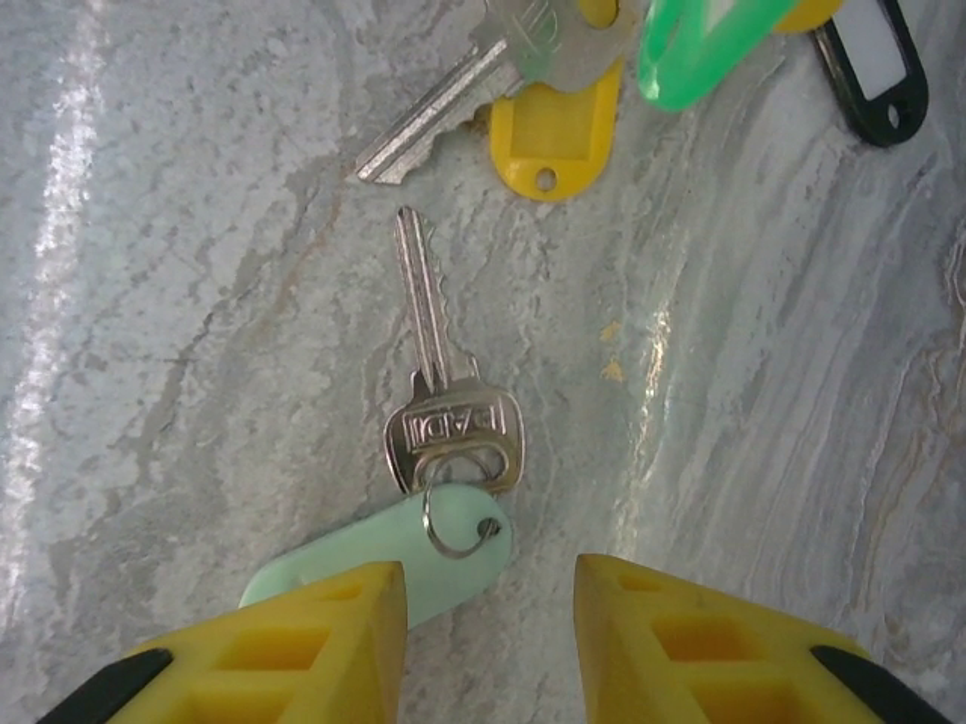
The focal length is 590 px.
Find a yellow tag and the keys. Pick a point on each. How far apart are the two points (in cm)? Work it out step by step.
Yellow tag: pixel (551, 136), depth ≈ 10.3 cm
Keys: pixel (449, 408), depth ≈ 10.6 cm
Offset in the image plane ≈ 5.1 cm
Depth offset = 10.6 - 10.3 = 0.3 cm
Total distance = sqrt(offset in the image plane^2 + depth offset^2) = sqrt(5.1^2 + 0.3^2) = 5.1 cm
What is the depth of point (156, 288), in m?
0.093
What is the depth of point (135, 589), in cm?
9.5
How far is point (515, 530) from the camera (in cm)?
11.1
